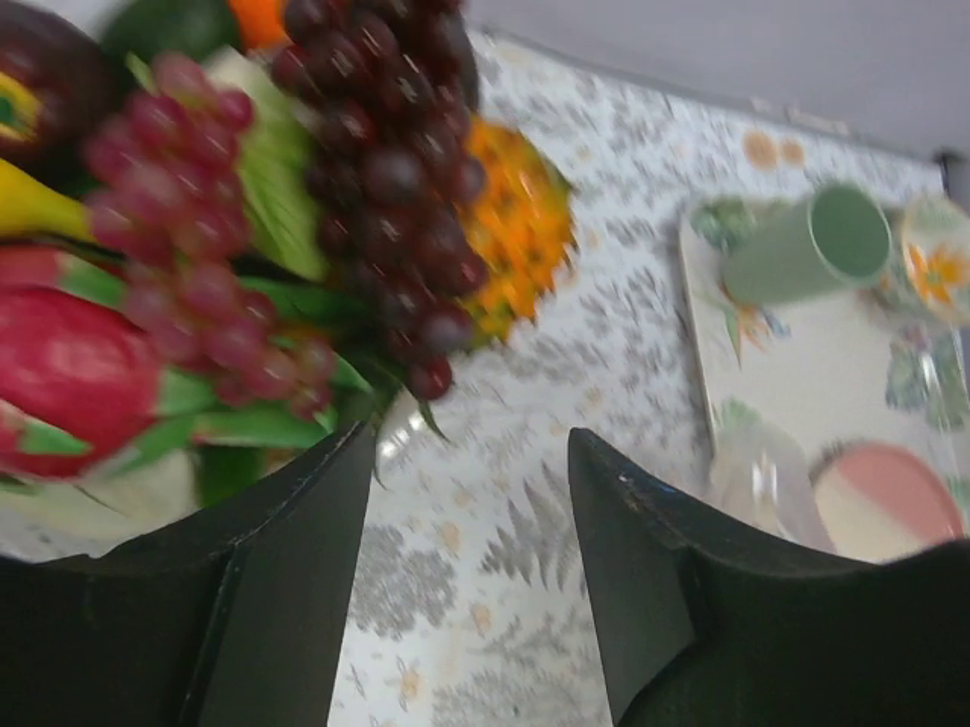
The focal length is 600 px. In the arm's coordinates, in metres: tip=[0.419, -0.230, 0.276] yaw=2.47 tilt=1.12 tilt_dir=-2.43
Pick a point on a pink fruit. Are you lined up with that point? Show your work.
Pink fruit: at (61, 364)
Spot straight below the gripper: (325, 470)
Gap right in the picture ≈ -0.113 m
Gap up in the picture ≈ 0.028 m
Picture right, in the arm's axes = (cos(yaw), sin(yaw)) = (cos(2.47), sin(2.47)) = (-0.783, 0.622)
Picture up, in the arm's axes = (-sin(yaw), cos(yaw)) = (-0.622, -0.783)
Move = gap right × picture right + gap up × picture up = -0.113 × (-0.783, 0.622) + 0.028 × (-0.622, -0.783) = (0.071, -0.092) m
New position = tip + move = (0.419, -0.230) + (0.071, -0.092) = (0.490, -0.322) m
Distance to move = √(0.071² + (-0.092)²) = 0.116 m
Lined up (within 0.02 m)? 0.116 ≥ 0.02, so no
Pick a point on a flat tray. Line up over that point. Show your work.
Flat tray: at (773, 364)
Spot straight below the gripper: (325, 470)
Gap right in the picture ≈ 0.370 m
Gap up in the picture ≈ 0.097 m
Picture right, in the arm's axes = (cos(yaw), sin(yaw)) = (cos(2.47), sin(2.47)) = (-0.783, 0.622)
Picture up, in the arm's axes = (-sin(yaw), cos(yaw)) = (-0.622, -0.783)
Move = gap right × picture right + gap up × picture up = 0.370 × (-0.783, 0.622) + 0.097 × (-0.622, -0.783) = (-0.350, 0.154) m
New position = tip + move = (0.419, -0.230) + (-0.350, 0.154) = (0.069, -0.076) m
Distance to move = √((-0.350)² + 0.154²) = 0.382 m
Lined up already (within 0.02 m)? 0.382 ≥ 0.02, so no
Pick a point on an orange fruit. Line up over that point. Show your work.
Orange fruit: at (516, 212)
Spot straight below the gripper: (325, 470)
Gap right in the picture ≈ 0.050 m
Gap up in the picture ≈ 0.106 m
Picture right, in the arm's axes = (cos(yaw), sin(yaw)) = (cos(2.47), sin(2.47)) = (-0.783, 0.622)
Picture up, in the arm's axes = (-sin(yaw), cos(yaw)) = (-0.622, -0.783)
Move = gap right × picture right + gap up × picture up = 0.050 × (-0.783, 0.622) + 0.106 × (-0.622, -0.783) = (-0.105, -0.052) m
New position = tip + move = (0.419, -0.230) + (-0.105, -0.052) = (0.314, -0.282) m
Distance to move = √((-0.105)² + (-0.052)²) = 0.117 m
Lined up already (within 0.02 m)? 0.117 ≥ 0.02, so no
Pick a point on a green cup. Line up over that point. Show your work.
Green cup: at (804, 243)
Spot straight below the gripper: (325, 470)
Gap right in the picture ≈ 0.302 m
Gap up in the picture ≈ 0.160 m
Picture right, in the arm's axes = (cos(yaw), sin(yaw)) = (cos(2.47), sin(2.47)) = (-0.783, 0.622)
Picture up, in the arm's axes = (-sin(yaw), cos(yaw)) = (-0.622, -0.783)
Move = gap right × picture right + gap up × picture up = 0.302 × (-0.783, 0.622) + 0.160 × (-0.622, -0.783) = (-0.336, 0.063) m
New position = tip + move = (0.419, -0.230) + (-0.336, 0.063) = (0.083, -0.167) m
Distance to move = √((-0.336)² + 0.063²) = 0.342 m
Lined up already (within 0.02 m)? 0.342 ≥ 0.02, so no
